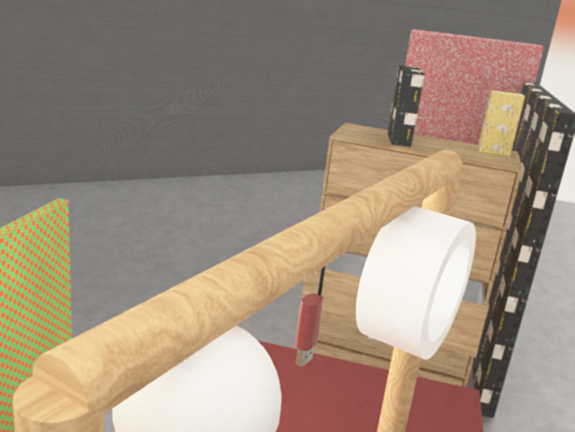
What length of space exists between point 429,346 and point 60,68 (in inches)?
129.95

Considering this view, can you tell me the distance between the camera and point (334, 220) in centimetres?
32.4

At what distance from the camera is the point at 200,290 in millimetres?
235

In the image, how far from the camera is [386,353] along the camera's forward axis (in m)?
1.86

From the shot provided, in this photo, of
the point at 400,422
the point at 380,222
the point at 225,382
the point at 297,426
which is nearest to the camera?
the point at 225,382

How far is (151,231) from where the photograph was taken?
301.2cm

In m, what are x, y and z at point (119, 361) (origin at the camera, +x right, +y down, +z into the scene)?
(-0.055, 0.047, 0.194)

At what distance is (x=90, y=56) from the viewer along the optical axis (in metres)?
3.34

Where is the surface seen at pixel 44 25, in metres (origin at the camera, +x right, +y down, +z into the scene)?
(-1.294, -1.012, 3.179)

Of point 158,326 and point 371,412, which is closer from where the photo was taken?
point 158,326

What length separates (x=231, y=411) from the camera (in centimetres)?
23.0

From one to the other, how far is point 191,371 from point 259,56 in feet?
12.29

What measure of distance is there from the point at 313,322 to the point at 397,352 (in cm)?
25.5

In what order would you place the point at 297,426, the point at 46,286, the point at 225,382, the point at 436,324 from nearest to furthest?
the point at 225,382 → the point at 436,324 → the point at 297,426 → the point at 46,286

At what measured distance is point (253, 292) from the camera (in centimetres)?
25.4

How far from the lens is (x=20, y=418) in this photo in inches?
7.07

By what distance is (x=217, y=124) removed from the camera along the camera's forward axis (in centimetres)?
385.4

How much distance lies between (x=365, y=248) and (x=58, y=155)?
2338 millimetres

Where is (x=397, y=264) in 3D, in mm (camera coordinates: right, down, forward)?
(73, 32, 395)

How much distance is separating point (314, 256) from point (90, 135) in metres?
3.45

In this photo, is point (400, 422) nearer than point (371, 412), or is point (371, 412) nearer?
point (400, 422)

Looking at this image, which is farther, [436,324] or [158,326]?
[436,324]

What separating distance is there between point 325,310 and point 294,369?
701mm
